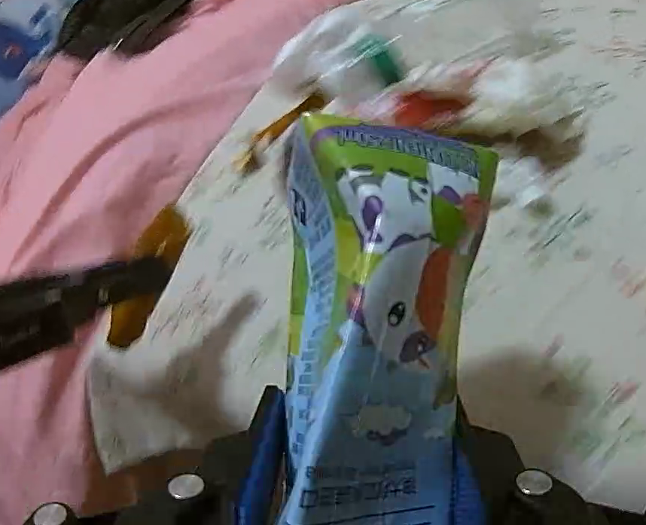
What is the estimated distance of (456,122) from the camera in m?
0.218

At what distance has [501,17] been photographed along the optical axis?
26.8 centimetres

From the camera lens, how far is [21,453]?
276 millimetres

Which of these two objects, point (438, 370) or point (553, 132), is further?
point (553, 132)

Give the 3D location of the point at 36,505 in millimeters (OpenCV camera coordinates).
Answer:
(-218, 174, 261)

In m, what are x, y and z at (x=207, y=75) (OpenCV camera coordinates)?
(-0.133, -0.212, 0.485)

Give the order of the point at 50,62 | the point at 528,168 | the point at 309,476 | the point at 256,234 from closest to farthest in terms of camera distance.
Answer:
the point at 309,476 → the point at 528,168 → the point at 256,234 → the point at 50,62

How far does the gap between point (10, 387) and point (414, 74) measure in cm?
37.3

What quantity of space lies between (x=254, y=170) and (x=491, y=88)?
0.202m

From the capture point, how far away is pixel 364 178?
0.297ft

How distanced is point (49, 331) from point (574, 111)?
277 millimetres

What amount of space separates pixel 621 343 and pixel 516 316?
1.75 inches

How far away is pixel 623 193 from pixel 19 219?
59.4cm

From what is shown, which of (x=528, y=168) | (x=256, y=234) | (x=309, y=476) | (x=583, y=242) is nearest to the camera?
(x=309, y=476)

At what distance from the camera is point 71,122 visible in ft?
1.949

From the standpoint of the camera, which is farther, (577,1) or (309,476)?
(577,1)

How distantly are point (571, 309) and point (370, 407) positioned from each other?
0.115 metres

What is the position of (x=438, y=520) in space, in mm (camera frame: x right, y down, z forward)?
(23, 53, 83)

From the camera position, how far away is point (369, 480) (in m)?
0.082

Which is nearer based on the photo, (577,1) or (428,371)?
(428,371)

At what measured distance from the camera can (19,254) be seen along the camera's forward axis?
0.394 meters

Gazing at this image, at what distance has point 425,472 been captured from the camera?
8.6 centimetres

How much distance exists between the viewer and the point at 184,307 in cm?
28.3
